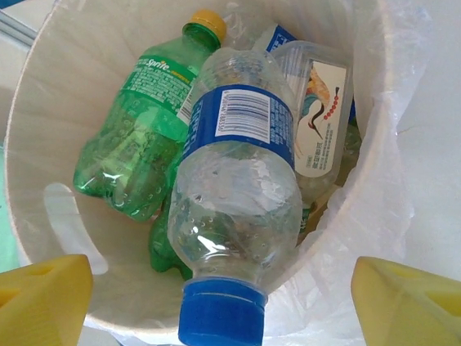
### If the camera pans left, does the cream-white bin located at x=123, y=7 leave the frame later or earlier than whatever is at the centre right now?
Later.

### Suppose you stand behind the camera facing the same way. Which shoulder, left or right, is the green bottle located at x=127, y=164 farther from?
Right.

